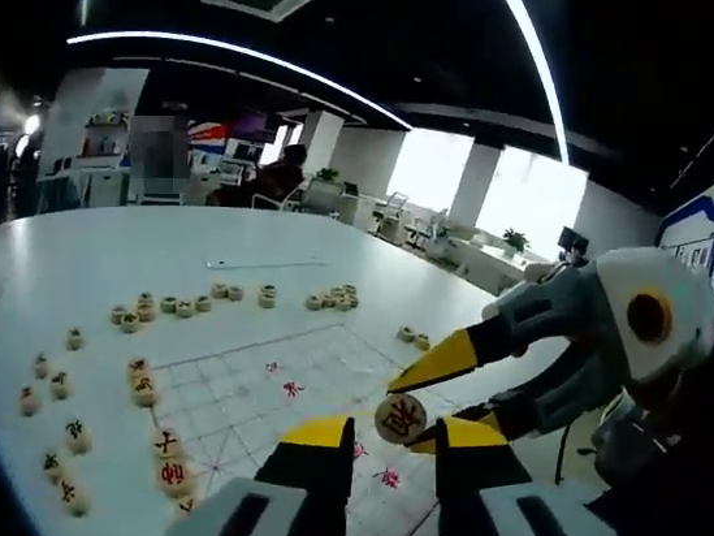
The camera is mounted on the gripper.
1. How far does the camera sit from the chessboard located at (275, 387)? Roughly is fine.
24 centimetres.
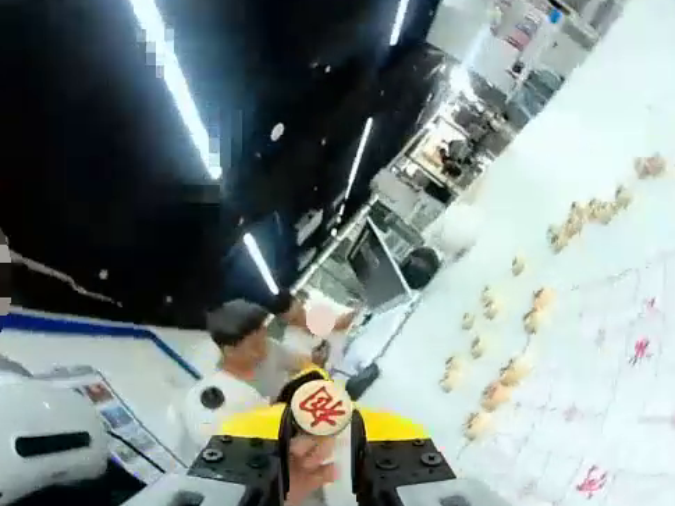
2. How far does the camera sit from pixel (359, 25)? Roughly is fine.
279 centimetres.
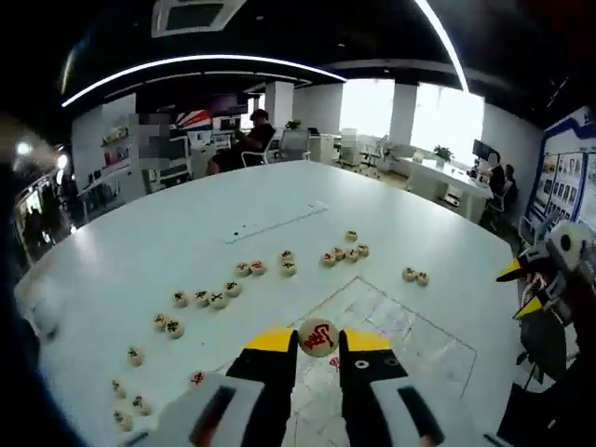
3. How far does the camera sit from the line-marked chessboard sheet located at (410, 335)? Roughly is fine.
22 centimetres.
